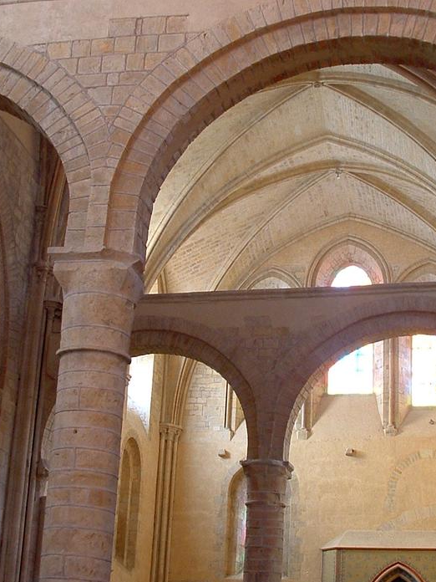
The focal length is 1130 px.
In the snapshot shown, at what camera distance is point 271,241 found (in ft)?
76.7

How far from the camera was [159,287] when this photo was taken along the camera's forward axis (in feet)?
73.8

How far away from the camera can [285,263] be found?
77.1ft

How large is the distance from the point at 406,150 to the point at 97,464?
12.4 metres

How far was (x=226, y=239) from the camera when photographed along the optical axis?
22658 millimetres

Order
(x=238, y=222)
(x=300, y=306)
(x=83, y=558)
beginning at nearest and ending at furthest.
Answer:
(x=83, y=558), (x=300, y=306), (x=238, y=222)

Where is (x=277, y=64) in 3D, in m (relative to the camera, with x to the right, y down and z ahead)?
(0.50, -1.90, 9.50)

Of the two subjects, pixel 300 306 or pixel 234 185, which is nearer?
pixel 300 306

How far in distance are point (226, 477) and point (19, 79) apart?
14.0 metres

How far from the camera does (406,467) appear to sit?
21190 mm

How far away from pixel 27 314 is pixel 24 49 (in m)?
5.34

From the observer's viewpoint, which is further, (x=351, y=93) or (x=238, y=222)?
(x=238, y=222)

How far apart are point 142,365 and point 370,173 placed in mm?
5686

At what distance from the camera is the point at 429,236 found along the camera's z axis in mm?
22101

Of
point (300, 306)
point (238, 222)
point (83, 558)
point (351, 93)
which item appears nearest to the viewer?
point (83, 558)

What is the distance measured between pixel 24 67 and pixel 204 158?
388 inches

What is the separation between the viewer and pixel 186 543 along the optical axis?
2207 cm

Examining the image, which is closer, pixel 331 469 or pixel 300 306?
pixel 300 306

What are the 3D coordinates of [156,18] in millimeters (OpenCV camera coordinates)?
(-519, -2297, 9550)

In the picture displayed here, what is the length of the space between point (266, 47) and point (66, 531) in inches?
165

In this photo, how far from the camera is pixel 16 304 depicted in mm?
14242

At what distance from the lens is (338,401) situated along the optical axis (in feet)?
73.5

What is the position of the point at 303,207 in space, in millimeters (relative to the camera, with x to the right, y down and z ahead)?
(1722, -1672, 22757)
